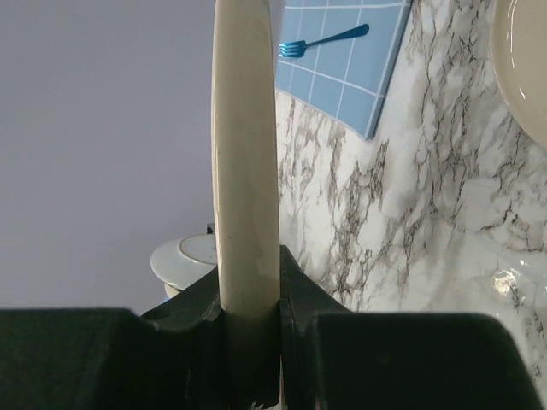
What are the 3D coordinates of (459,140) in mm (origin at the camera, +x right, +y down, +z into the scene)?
(147, -55, 266)

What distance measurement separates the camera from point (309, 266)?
1.706 ft

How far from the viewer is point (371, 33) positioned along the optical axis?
35.9 centimetres

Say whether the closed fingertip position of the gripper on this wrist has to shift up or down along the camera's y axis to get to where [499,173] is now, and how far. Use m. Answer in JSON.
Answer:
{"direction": "up", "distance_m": 0.044}

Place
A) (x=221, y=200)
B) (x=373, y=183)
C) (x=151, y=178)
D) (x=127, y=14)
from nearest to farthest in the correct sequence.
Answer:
(x=221, y=200) < (x=373, y=183) < (x=127, y=14) < (x=151, y=178)

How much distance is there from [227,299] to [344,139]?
0.37 metres

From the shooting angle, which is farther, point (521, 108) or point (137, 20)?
point (137, 20)

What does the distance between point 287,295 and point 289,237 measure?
0.50 metres

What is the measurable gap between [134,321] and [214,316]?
1.36 inches

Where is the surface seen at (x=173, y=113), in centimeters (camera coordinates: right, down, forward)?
(-18.3, -17.2, 59.9)

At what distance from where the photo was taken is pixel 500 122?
0.771ft

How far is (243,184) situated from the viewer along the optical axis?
7.4 centimetres

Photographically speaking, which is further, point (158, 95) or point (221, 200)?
point (158, 95)

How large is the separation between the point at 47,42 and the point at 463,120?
56.2 centimetres

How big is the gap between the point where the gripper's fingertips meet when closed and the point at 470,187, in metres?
0.20

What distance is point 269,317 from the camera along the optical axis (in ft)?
0.27

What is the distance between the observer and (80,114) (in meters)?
0.55

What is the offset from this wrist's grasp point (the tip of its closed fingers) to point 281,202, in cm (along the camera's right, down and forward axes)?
(1.7, -3.2, 47.1)

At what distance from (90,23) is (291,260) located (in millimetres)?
554

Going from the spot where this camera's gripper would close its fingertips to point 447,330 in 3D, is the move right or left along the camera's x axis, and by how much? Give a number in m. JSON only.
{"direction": "right", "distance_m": 0.023}

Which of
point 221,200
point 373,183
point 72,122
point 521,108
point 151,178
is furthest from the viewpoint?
point 151,178

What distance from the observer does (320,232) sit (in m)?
0.49

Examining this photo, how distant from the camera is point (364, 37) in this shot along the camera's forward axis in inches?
14.58

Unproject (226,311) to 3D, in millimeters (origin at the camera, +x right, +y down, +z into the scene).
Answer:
(-12, 25, 80)

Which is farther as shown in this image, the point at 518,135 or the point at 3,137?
the point at 3,137

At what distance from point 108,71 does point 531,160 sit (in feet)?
1.87

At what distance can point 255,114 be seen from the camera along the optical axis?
0.243 ft
